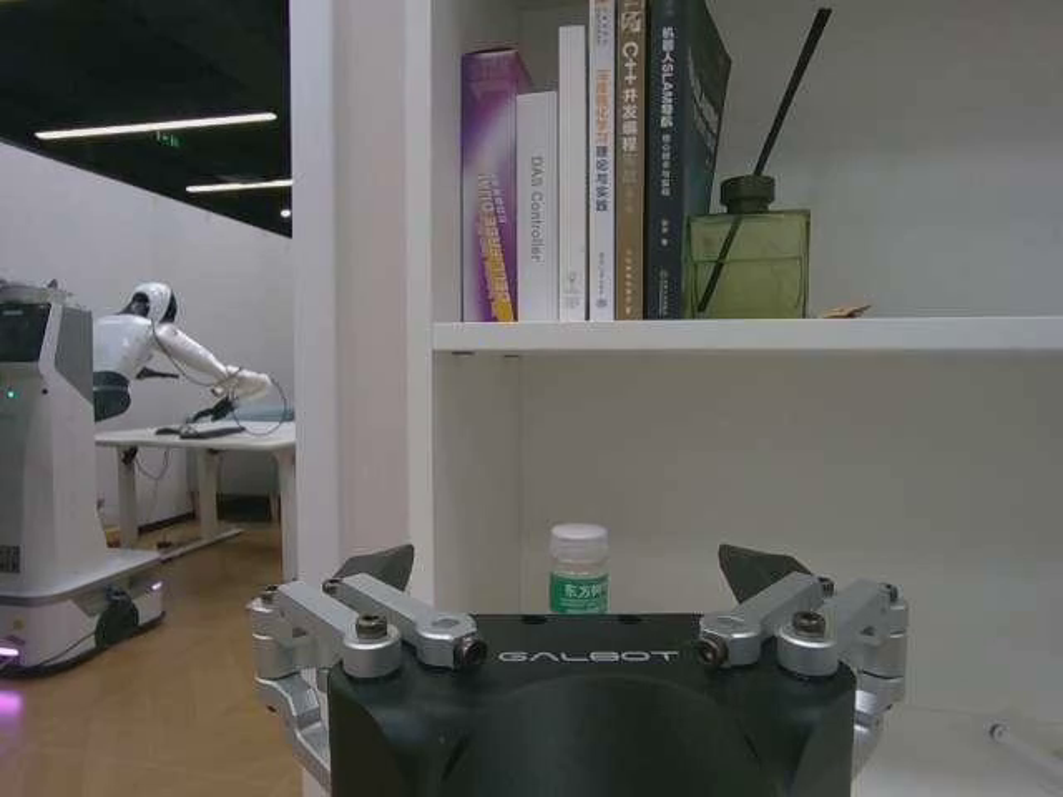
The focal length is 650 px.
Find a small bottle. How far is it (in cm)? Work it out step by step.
Pixel: (577, 570)
Opposite edges: (552, 568), (608, 568)
Apparent span = 608 − 552 = 56 px
True span ≈ 3.9 cm
Depth = focal length × true span / apparent span = 650 × 3.9 / 56 = 45.3 cm
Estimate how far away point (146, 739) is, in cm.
179.7
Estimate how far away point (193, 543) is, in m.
3.606
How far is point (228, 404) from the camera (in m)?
2.927
